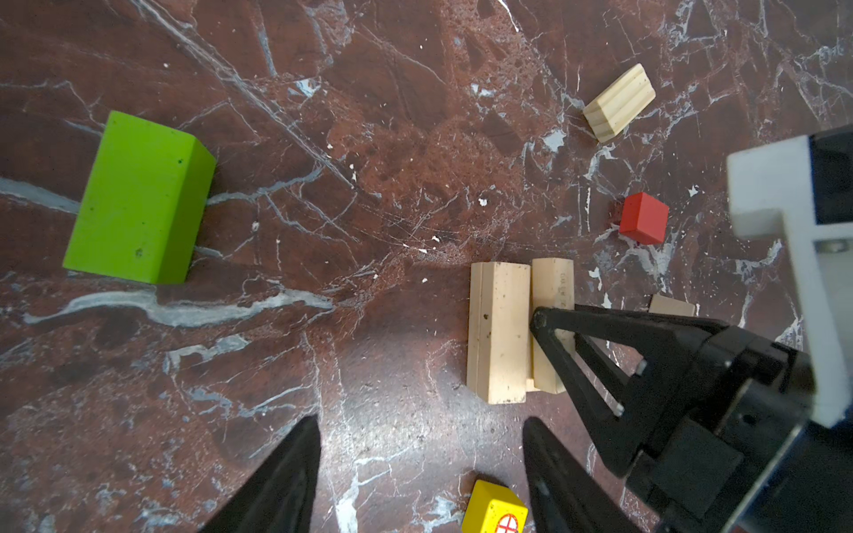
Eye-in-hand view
Operator: Scanning the image from left to right, would you reach the lime-green bar seen at (137, 223) after or before the gripper?
Robot: before
Operator: From the camera's view, which side of the red cube seen at (644, 212) faces away from the lime-green bar seen at (137, 223), left or right, so a sideways reach there won't hit the lime-green bar seen at (137, 223)?
Robot: right
Operator: If the lime-green bar seen at (137, 223) were perfectly sharp in this shot, would any blur on the red cube seen at (644, 212) come from it being in front of the focus or behind the focus?
Robot: behind the focus
Operator: If the gripper and the red cube seen at (644, 212) were listed in the camera's left-to-right order, would the red cube seen at (644, 212) come last?
Robot: yes
Operator: If a depth image from this camera shows near things brighter, would the lime-green bar seen at (137, 223) appear darker than the red cube seen at (644, 212)?
Robot: no
Operator: Working up from the photo's lower edge, would the pale grooved block seen at (617, 106) be met sooner than the yellow cube seen at (496, 513)?
Robot: no
